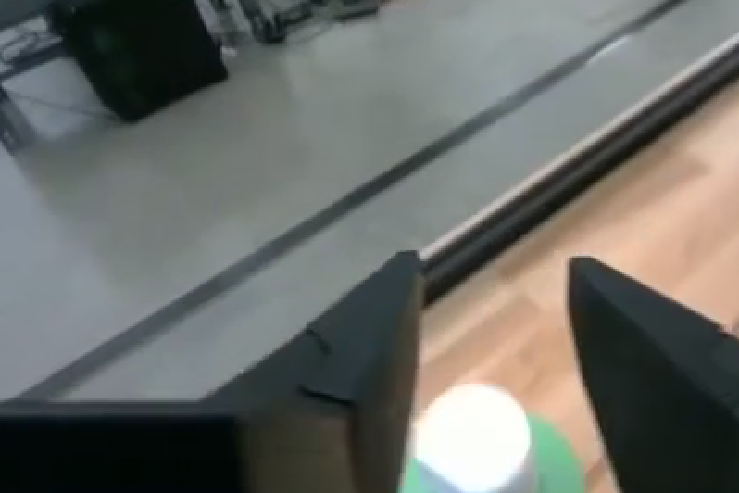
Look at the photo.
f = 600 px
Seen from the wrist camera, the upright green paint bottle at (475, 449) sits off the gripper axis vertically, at 5 centimeters down.
